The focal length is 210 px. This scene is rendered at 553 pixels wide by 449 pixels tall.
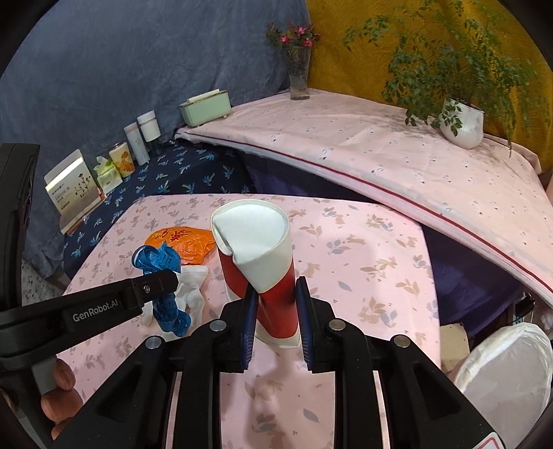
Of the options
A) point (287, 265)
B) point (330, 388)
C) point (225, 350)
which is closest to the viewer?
point (225, 350)

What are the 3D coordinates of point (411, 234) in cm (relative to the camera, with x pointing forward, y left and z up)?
(28.9, -20.8, -0.3)

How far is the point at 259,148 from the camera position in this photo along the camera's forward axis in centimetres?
49.6

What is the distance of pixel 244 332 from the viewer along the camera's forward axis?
7.6 cm

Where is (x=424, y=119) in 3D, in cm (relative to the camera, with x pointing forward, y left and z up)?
(43.4, -41.0, 31.6)

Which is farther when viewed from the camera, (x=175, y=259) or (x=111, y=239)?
(x=111, y=239)

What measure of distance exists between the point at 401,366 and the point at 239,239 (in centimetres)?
8.9

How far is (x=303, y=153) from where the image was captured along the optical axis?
1.383 ft

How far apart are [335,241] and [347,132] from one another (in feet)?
1.17

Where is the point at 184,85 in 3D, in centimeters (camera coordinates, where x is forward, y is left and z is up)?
(70.6, 40.8, 64.2)

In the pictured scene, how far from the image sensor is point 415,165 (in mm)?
359

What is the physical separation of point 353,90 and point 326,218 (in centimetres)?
89.6

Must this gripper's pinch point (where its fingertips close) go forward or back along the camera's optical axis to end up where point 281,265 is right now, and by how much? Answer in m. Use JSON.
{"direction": "back", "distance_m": 0.030}

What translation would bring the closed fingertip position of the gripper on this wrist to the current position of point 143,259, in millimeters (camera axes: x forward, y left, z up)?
(16, 108, 15)

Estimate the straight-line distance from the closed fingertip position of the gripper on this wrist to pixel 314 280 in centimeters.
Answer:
13.9

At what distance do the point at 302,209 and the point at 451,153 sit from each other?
453mm

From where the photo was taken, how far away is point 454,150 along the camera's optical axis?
0.41m

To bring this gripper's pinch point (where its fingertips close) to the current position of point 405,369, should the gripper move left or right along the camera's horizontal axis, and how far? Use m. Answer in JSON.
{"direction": "right", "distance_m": 0.040}

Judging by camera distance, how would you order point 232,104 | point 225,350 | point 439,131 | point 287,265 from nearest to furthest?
point 225,350, point 287,265, point 439,131, point 232,104

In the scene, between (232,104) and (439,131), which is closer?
(439,131)

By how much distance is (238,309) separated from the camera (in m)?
0.09

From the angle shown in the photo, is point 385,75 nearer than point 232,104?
Yes

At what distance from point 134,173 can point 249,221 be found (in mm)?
840

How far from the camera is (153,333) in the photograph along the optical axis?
224 millimetres

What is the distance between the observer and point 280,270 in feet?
0.33

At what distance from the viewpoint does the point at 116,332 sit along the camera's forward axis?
0.731 feet

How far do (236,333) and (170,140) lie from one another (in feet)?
3.27
